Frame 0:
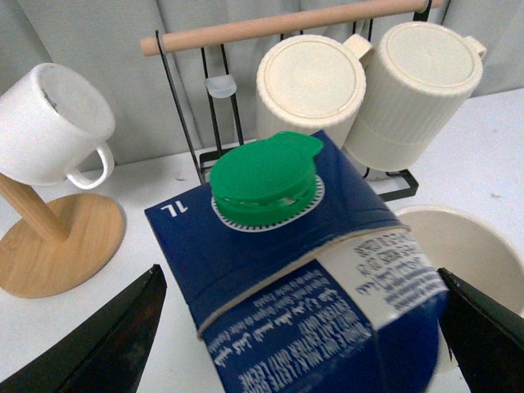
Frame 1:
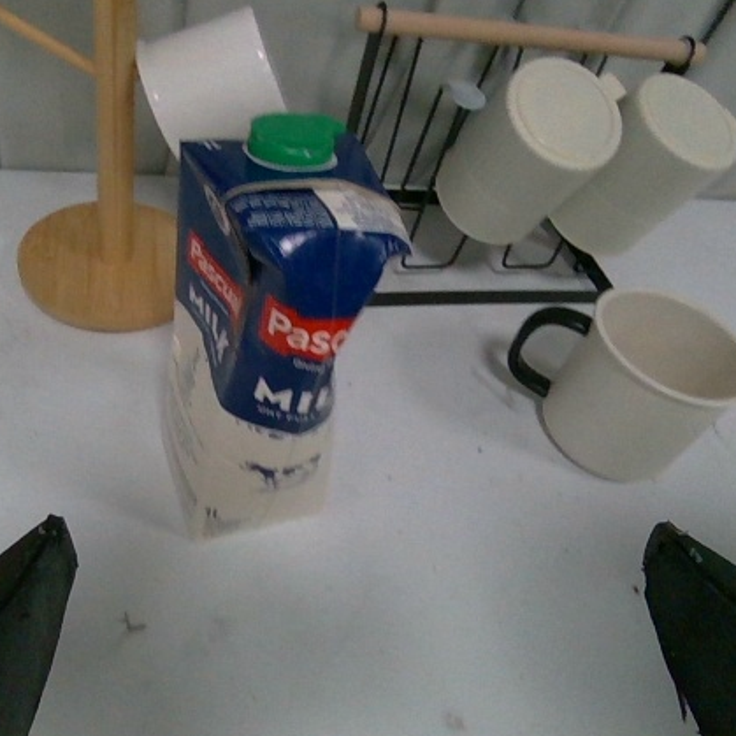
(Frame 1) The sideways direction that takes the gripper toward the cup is right.
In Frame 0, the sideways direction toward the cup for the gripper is left.
